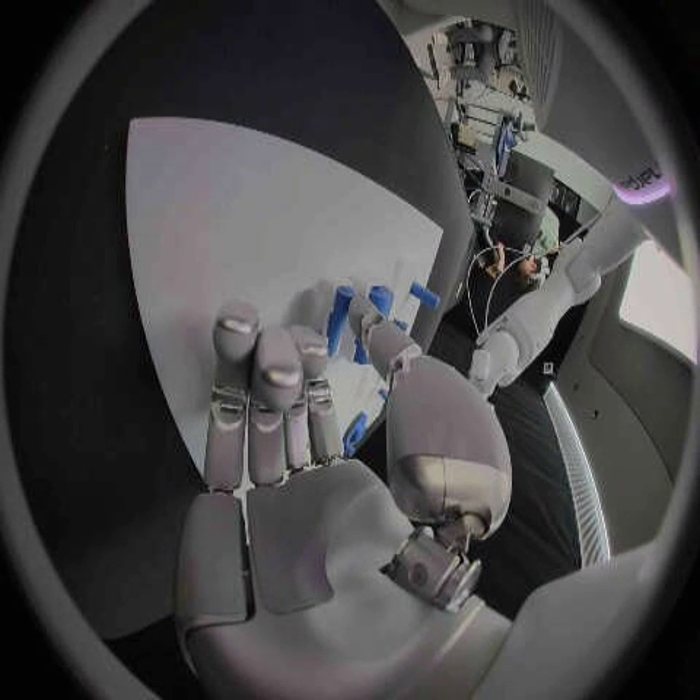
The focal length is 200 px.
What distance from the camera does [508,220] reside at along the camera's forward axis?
85.7 centimetres

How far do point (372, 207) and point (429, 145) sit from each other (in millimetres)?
122

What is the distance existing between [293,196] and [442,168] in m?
0.247

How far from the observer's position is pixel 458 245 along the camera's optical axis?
46.2 cm

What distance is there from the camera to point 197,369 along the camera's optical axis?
0.303 feet

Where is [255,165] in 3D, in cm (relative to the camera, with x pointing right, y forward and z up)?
(-4.3, 7.2, 7.1)

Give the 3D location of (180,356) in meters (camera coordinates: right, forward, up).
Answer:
(-0.087, 0.081, -0.003)

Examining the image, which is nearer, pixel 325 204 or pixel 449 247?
pixel 325 204

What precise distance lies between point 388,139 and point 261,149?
11.3 cm

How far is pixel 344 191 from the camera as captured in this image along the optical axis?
120 mm

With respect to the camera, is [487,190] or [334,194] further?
[487,190]

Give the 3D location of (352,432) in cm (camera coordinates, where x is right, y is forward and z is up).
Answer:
(1.3, 33.8, -12.1)

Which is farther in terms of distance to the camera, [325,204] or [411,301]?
[411,301]

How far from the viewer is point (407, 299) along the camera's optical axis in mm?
293

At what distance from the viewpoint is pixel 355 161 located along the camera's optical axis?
0.115 metres

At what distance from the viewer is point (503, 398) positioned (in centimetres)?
159.1

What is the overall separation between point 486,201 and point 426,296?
1.245 metres

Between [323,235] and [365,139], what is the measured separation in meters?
0.069

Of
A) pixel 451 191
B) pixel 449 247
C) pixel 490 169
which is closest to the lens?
pixel 451 191

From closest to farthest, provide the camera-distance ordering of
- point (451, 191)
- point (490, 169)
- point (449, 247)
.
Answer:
1. point (451, 191)
2. point (449, 247)
3. point (490, 169)

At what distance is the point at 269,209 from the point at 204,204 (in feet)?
0.112

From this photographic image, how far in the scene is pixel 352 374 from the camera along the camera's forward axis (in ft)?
0.815

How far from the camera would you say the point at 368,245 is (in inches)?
6.49
